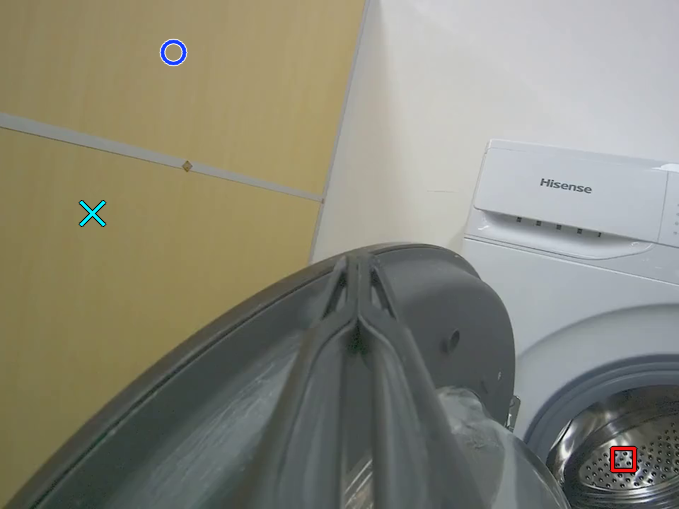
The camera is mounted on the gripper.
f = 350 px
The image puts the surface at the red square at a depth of 63.8 centimeters.
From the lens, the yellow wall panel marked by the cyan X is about 55.6 centimeters away.
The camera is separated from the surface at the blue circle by 57.1 centimeters.
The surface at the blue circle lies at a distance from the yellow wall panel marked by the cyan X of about 29.2 centimeters.
